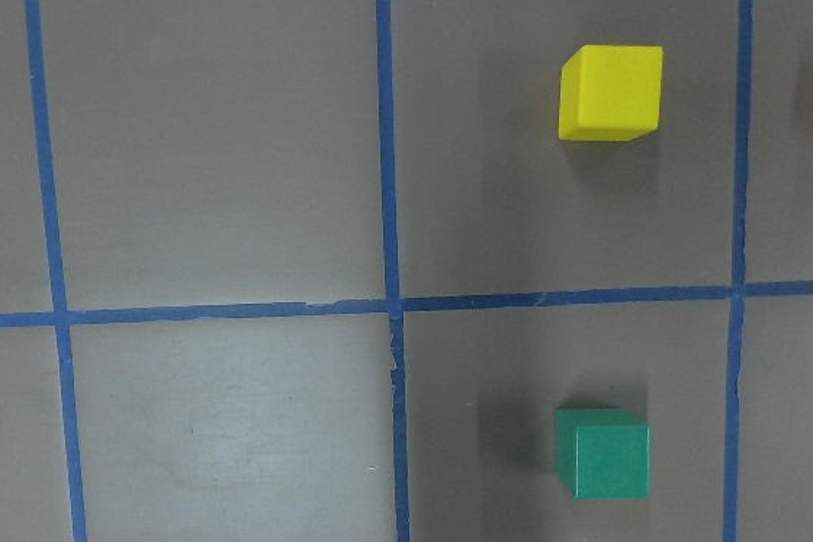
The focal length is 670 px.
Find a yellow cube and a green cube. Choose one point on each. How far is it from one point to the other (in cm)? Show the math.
Yellow cube: at (611, 83), depth ≈ 41.4 cm
Green cube: at (603, 443), depth ≈ 44.3 cm
Gap in the image plane ≈ 22.7 cm
Depth gap = 44.3 - 41.4 = 2.9 cm
Total distance = sqrt(gap in the image plane^2 + depth gap^2) = sqrt(22.7^2 + 2.9^2) = 22.9 cm
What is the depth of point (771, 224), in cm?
46.9
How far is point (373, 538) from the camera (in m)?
0.500
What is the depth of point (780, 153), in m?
0.463
